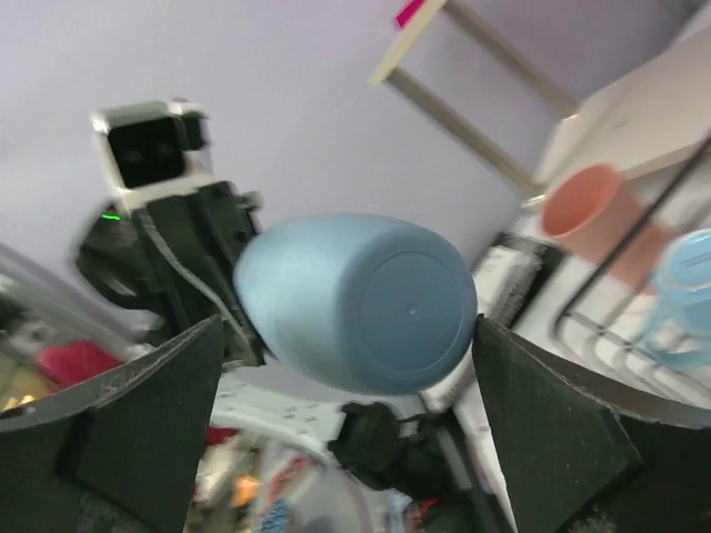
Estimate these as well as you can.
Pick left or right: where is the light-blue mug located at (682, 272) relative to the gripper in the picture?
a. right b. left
a

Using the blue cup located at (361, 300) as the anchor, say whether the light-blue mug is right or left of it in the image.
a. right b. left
a

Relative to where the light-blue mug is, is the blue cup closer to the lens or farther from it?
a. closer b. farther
a

